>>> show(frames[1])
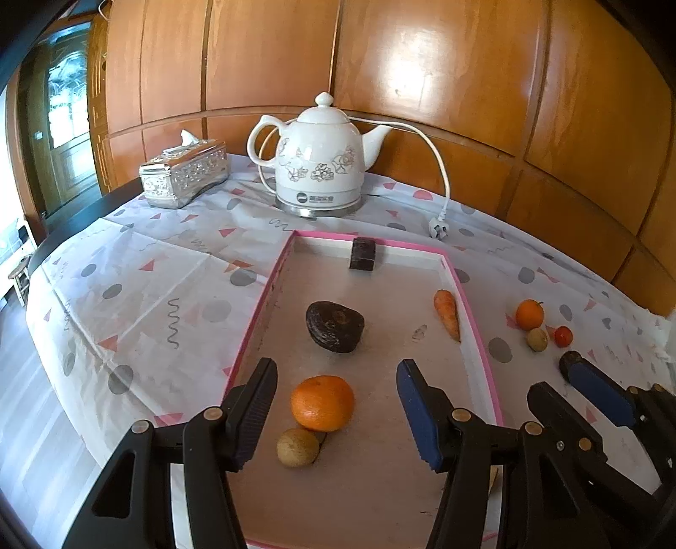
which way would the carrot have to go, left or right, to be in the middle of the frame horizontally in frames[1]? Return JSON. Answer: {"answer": "left"}
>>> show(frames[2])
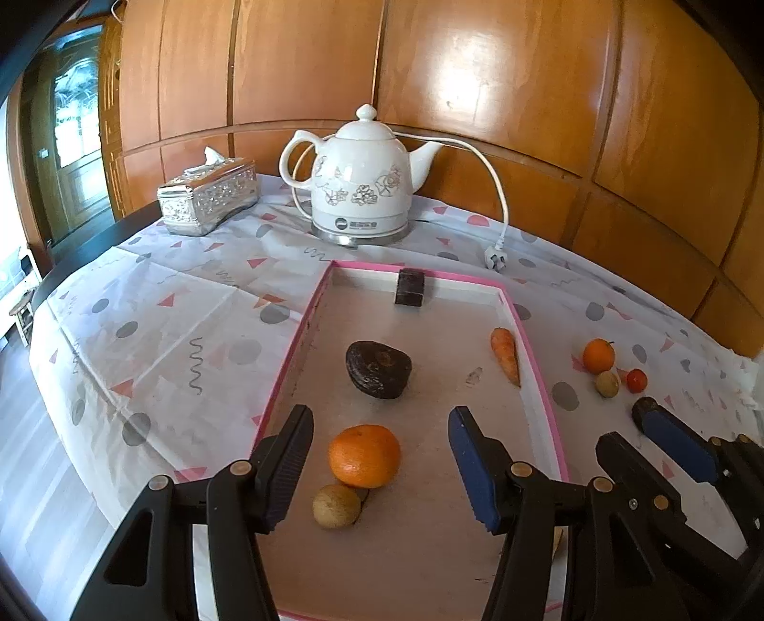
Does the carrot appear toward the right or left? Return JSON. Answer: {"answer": "right"}
